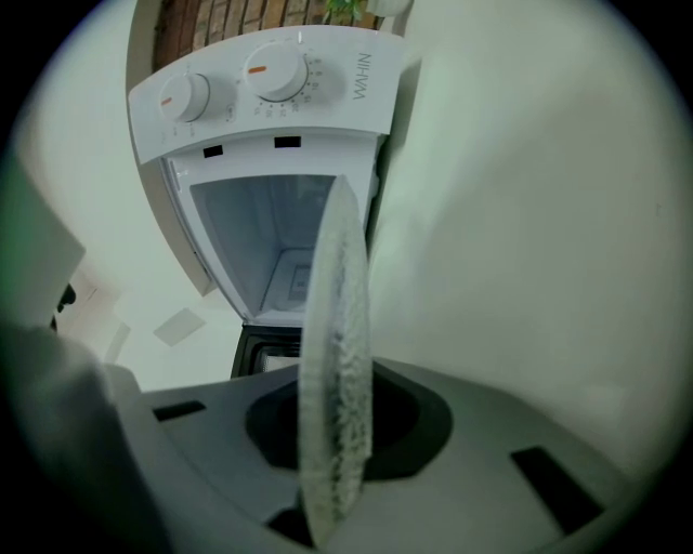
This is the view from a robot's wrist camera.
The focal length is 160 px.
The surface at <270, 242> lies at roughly 16.5 inches from the camera.
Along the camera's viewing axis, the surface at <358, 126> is 3.7 inches out.
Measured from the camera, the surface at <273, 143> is 4.6 inches away.
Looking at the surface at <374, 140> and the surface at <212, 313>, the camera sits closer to the surface at <374, 140>.
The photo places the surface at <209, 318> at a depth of 21.9 inches.
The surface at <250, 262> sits 12.2 inches from the camera.
